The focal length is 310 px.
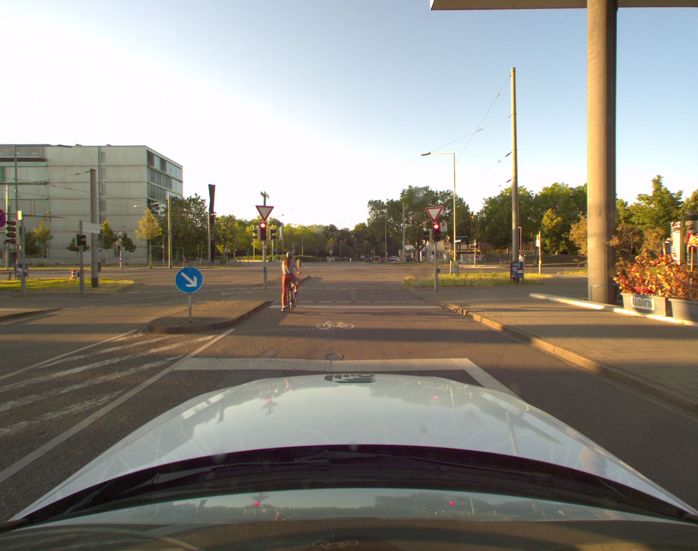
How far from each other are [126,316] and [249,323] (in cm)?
423

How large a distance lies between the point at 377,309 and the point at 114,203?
263 ft

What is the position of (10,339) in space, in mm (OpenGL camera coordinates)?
(-7141, -1328, -6502)

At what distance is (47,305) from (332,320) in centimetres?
1204

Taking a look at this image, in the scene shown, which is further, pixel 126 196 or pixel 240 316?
pixel 126 196

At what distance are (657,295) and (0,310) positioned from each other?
62.3 ft

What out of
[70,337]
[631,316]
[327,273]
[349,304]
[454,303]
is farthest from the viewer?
[327,273]

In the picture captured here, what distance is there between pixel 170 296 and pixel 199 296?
1740 millimetres

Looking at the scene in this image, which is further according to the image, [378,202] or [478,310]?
[378,202]

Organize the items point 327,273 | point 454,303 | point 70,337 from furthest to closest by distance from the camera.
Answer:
point 327,273 → point 454,303 → point 70,337

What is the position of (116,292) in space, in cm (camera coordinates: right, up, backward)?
(-1199, -85, -1584)

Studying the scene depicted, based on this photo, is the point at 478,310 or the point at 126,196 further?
the point at 126,196

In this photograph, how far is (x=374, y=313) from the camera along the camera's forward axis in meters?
8.94

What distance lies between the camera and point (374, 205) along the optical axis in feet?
216

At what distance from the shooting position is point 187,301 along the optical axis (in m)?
11.6

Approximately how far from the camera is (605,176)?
9.12m

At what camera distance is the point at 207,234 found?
6018 centimetres

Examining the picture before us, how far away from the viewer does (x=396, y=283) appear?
738 inches

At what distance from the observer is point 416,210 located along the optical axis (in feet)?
225

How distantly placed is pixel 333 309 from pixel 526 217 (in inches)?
2388

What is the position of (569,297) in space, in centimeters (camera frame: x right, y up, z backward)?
(792, -76, -1128)

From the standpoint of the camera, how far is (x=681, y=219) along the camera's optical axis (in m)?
24.2

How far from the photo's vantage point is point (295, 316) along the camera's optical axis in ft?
27.7
